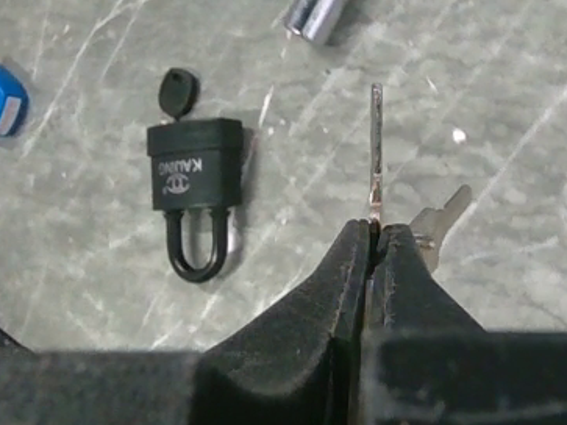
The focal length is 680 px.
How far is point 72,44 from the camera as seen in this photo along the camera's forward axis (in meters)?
0.490

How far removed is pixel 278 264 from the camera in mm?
371

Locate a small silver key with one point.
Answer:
[374, 149]

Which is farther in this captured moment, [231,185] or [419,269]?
[231,185]

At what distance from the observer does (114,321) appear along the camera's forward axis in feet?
1.465

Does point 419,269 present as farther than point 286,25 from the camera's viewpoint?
No

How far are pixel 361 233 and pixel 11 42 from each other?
0.471 metres

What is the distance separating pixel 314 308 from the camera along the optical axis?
0.096 m

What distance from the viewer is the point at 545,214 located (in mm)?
283

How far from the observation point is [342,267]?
11.2 cm

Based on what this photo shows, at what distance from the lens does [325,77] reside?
1.176ft

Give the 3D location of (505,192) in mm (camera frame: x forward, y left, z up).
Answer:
(294, -100, 8)

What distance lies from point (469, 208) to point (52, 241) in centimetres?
30.0

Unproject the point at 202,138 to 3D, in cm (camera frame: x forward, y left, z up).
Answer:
(37.4, 4.2, 4.0)

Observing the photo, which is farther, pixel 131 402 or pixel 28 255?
pixel 28 255

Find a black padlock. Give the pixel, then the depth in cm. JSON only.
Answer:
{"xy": [192, 180], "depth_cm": 37.7}

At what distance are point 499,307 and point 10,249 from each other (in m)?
0.360

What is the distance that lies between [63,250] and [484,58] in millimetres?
310

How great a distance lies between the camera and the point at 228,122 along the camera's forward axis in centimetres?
37.4
